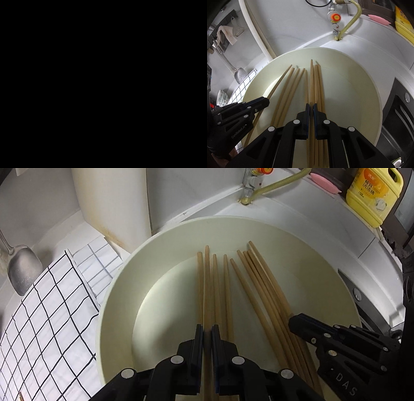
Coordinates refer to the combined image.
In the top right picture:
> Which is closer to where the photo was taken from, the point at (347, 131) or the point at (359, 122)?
point at (347, 131)
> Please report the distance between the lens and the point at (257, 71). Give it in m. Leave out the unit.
0.321
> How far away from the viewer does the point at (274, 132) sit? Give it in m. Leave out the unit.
0.060
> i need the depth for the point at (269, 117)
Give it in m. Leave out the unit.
0.169
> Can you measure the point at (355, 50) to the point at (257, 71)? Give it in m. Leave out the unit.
0.456
